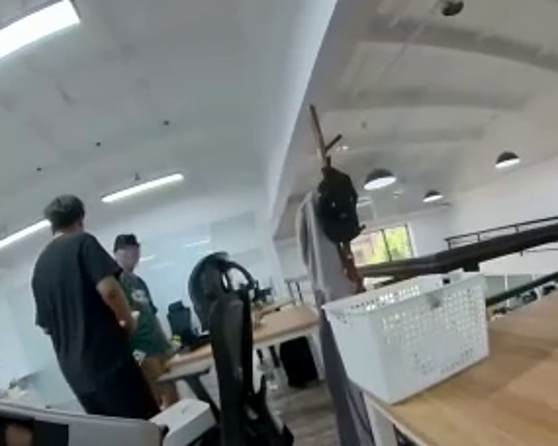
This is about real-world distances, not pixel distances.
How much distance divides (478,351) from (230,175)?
494.6 cm

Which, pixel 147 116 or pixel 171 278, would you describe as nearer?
pixel 147 116

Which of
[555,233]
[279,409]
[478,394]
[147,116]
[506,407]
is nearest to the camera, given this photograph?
[506,407]

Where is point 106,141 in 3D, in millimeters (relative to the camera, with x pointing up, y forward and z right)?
(1198, 4063, -2372)

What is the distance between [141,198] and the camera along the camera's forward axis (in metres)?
5.001

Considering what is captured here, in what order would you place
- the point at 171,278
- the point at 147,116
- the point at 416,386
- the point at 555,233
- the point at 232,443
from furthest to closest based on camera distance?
the point at 171,278, the point at 147,116, the point at 555,233, the point at 232,443, the point at 416,386

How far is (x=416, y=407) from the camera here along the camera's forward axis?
42.8 cm

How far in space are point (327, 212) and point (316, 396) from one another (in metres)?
1.746

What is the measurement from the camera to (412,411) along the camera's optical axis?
0.421 metres

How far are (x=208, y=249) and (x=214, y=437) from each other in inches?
168.26

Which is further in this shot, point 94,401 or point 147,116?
point 147,116

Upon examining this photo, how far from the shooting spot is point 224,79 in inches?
143.15

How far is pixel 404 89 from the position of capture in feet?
14.167

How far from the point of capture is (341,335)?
62.5cm

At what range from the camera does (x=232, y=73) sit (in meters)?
3.579

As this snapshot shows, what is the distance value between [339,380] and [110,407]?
1012mm

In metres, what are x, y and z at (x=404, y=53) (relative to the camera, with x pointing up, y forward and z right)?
(2.243, 3.513, 1.469)

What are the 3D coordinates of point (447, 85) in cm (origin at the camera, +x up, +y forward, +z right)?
(233.8, 424.0, 251.2)

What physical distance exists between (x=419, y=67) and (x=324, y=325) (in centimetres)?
420.3

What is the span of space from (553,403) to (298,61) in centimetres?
196.9

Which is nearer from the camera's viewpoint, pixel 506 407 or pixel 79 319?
pixel 506 407

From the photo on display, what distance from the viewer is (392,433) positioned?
0.595 metres

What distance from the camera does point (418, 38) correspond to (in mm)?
3227
